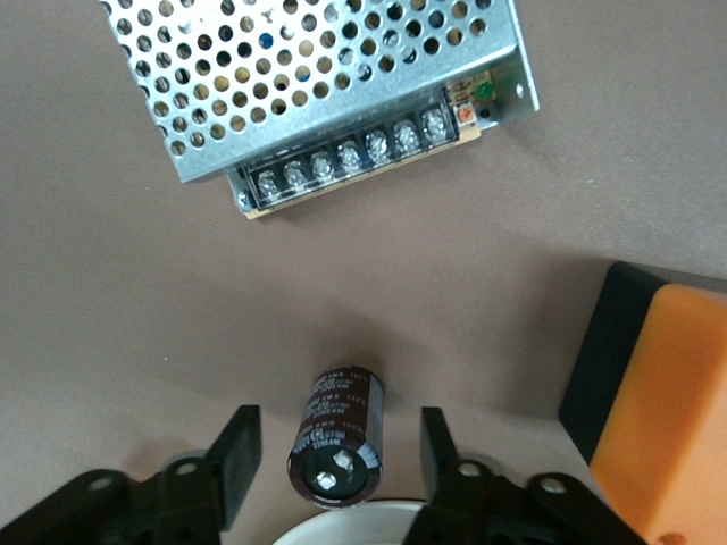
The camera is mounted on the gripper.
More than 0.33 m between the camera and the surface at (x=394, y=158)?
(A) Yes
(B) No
B
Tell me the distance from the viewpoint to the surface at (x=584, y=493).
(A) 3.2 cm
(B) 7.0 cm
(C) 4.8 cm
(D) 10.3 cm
D
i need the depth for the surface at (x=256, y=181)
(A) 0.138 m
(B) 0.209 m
A
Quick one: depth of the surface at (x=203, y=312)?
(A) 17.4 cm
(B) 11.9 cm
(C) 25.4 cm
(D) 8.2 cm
A
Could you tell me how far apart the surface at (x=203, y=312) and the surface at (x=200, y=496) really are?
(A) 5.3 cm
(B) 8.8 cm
B
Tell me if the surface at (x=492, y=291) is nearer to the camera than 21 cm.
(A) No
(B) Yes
B
